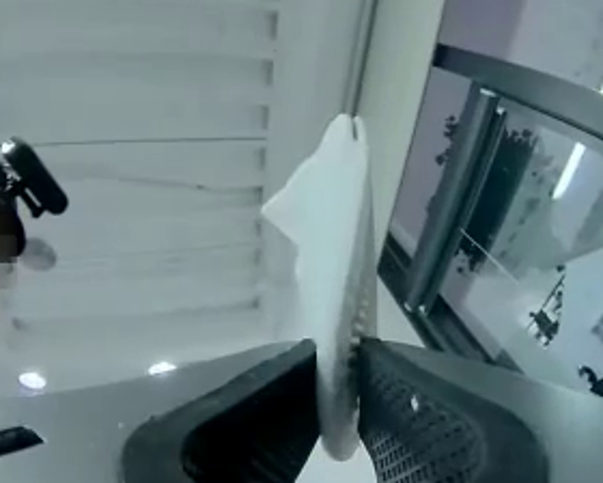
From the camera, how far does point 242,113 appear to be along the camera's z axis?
61.18 inches

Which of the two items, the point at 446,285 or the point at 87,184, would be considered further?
the point at 87,184

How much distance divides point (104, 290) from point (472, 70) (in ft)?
7.433

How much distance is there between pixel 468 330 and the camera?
1002 mm

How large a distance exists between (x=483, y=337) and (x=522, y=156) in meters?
0.579

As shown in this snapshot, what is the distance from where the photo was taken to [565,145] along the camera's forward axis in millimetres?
575

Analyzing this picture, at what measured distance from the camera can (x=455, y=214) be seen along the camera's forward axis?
916 millimetres

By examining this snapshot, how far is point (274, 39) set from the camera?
1.362 metres

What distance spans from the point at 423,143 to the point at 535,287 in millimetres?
594

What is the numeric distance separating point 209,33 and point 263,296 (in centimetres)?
170.3

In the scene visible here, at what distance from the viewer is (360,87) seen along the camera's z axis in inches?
49.58

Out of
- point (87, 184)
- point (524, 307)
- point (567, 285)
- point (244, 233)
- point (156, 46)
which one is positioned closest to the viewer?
point (567, 285)

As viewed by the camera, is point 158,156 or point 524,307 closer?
point 524,307

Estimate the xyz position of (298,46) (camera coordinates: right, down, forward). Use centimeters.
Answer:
(-2.9, -84.3, 125.0)

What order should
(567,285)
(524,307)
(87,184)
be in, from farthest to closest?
(87,184), (524,307), (567,285)

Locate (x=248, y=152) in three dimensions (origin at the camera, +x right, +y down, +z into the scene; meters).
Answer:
(-0.292, -0.477, 1.704)

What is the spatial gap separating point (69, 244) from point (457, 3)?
219.3cm

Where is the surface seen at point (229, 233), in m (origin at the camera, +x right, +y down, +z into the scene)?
(-0.444, -0.041, 1.999)

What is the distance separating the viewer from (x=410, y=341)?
1109 mm

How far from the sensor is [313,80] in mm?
1246

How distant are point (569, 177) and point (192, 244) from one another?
73.80 inches

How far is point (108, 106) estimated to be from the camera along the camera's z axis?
52.78 inches
